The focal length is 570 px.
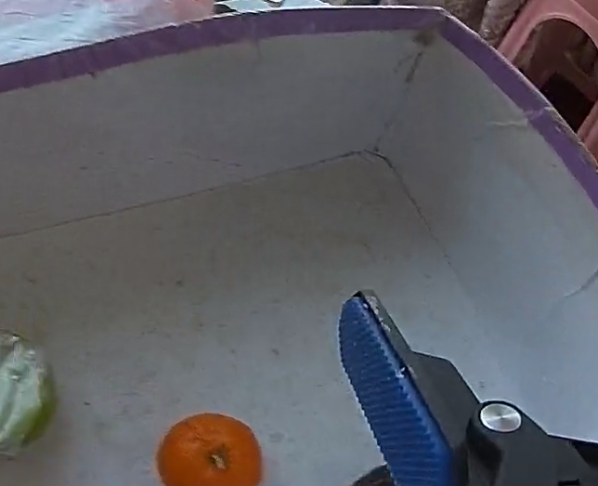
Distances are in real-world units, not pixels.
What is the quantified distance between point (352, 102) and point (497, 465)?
265 mm

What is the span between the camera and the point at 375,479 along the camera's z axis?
23.9 centimetres

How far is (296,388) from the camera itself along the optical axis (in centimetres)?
27.9

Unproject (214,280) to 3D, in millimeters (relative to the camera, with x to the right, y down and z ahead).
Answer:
(-44, 20, 300)

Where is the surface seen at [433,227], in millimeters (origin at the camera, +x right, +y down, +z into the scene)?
(82, -8, 342)

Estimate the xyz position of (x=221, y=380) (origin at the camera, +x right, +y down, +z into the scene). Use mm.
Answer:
(-36, 67, 273)

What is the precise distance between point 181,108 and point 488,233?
0.178 metres

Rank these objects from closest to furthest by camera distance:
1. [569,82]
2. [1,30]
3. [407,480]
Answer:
[407,480] < [1,30] < [569,82]

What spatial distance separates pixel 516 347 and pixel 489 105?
13.0 cm

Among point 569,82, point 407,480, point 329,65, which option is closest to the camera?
point 407,480

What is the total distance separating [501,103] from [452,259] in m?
0.099

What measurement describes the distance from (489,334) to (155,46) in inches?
9.24

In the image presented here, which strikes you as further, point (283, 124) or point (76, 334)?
point (283, 124)

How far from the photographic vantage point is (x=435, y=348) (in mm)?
306

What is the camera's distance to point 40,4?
227mm

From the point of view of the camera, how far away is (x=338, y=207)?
0.340 m

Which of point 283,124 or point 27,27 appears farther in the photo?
point 283,124

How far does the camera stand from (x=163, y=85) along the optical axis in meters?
0.248

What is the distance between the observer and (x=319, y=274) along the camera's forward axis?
1.032ft

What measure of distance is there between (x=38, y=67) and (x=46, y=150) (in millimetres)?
49

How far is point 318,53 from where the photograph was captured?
0.897ft

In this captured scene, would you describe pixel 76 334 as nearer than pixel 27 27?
No

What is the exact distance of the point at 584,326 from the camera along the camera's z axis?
0.259 m
